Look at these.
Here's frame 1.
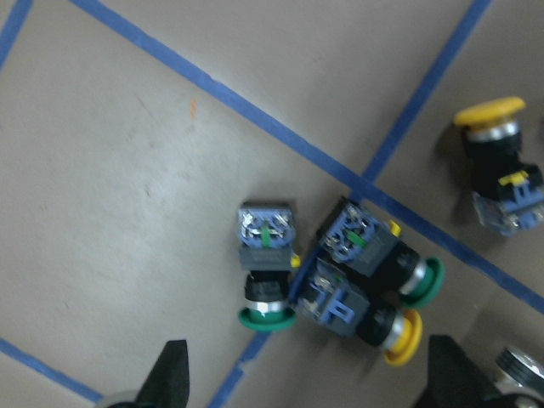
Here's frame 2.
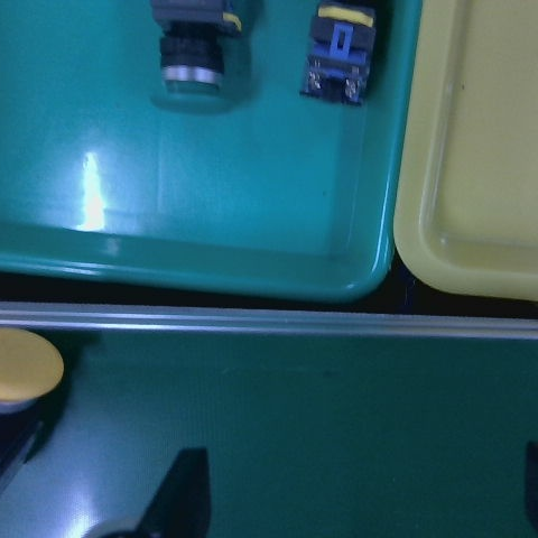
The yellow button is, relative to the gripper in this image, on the left.
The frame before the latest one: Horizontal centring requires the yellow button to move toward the left.
